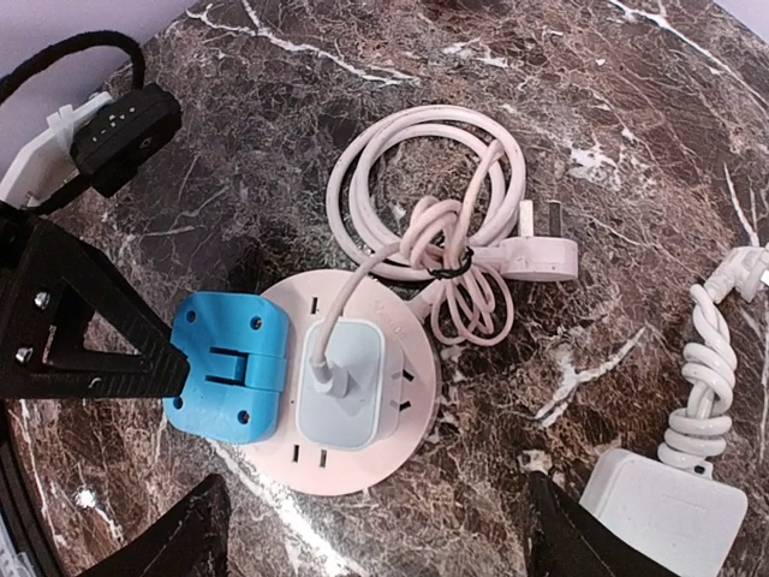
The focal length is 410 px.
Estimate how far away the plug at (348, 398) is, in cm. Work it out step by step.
Actual size ≈ 4.2 cm
Endpoints: (343, 448), (357, 318)
Size in the image = √((357 − 343)² + (448 − 318)²) = 131 px
Distance from the camera = focal length × actual size ÷ size in the image = 410 × 4.2 ÷ 131 = 13.1 cm
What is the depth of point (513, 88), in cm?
22.1
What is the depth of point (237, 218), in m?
0.239
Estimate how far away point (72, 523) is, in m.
0.213
